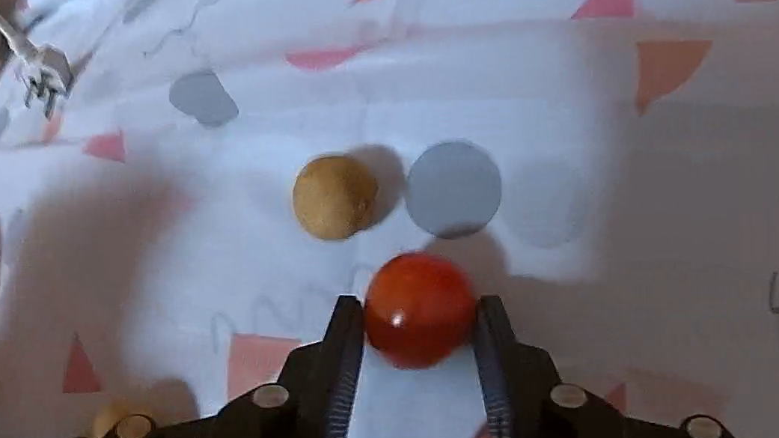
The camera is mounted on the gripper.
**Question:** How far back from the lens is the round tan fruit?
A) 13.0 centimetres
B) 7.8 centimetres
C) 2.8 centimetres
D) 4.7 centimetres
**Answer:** A)

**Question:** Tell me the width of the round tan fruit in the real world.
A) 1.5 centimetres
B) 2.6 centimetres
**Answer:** B)

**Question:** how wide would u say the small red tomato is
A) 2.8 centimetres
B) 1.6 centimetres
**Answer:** A)

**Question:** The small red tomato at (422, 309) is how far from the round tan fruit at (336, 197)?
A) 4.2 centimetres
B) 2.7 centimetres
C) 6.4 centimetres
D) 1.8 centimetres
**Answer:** A)

